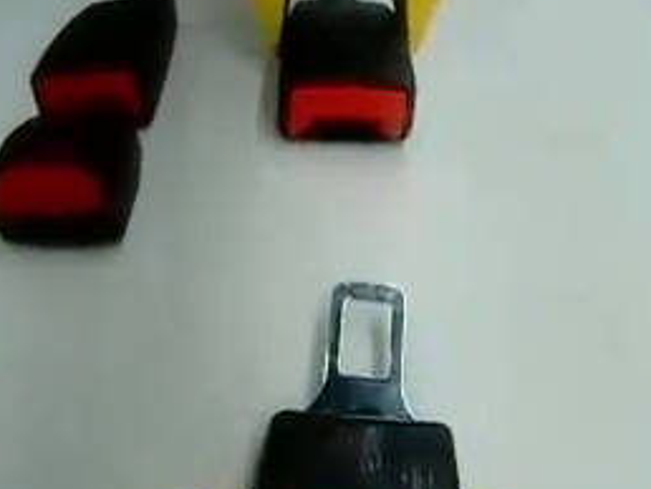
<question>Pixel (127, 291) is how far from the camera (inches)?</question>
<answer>6.6 inches.</answer>
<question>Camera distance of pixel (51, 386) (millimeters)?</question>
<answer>146 millimeters.</answer>
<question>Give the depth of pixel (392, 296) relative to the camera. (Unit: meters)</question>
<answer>0.171 meters.</answer>
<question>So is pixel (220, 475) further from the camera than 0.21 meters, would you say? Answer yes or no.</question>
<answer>No.</answer>
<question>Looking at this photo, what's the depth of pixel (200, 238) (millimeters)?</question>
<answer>180 millimeters.</answer>
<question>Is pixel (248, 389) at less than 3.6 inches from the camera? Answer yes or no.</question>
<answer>No.</answer>
